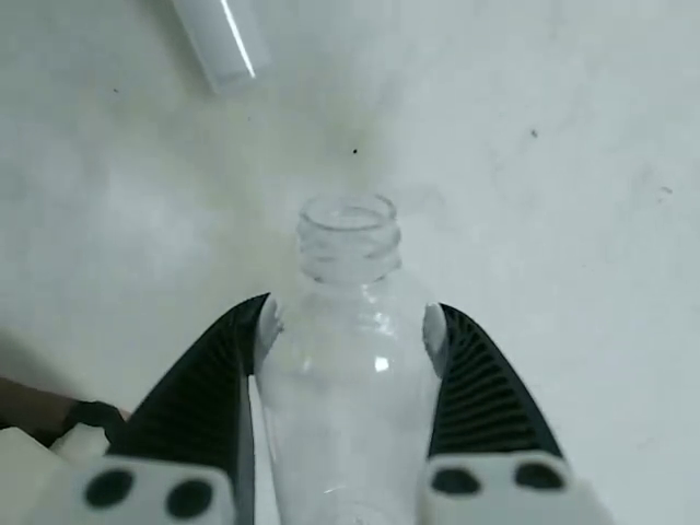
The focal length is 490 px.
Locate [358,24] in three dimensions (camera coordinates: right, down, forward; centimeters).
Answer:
(-0.1, -6.7, 13.8)

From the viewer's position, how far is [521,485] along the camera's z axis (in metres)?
0.07

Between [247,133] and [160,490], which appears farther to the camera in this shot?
[247,133]

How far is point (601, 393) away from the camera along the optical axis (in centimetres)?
18.4

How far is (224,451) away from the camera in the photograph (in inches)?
3.33

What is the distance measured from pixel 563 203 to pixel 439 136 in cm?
4.5

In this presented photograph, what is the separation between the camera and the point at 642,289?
6.52 inches

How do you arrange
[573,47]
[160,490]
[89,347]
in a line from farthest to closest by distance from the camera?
[89,347]
[573,47]
[160,490]

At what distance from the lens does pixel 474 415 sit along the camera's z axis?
92 mm

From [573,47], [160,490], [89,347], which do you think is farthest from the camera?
[89,347]

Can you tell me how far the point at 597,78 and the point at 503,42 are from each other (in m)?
0.03

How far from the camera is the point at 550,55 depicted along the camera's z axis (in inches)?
5.47

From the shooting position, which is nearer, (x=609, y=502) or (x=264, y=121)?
(x=264, y=121)

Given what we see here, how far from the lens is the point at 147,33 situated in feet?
0.47

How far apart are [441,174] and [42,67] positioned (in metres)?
0.13

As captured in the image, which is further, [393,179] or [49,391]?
[49,391]

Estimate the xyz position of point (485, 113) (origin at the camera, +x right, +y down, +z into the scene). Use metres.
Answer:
(0.037, -0.044, 0.146)

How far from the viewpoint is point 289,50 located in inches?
5.61

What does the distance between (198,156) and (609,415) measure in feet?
0.57

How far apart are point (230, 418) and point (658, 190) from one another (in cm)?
14.0

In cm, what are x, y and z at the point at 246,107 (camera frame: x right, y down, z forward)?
(-3.5, -4.7, 14.9)

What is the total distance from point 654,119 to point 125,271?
0.18 meters

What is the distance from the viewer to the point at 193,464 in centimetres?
8.0
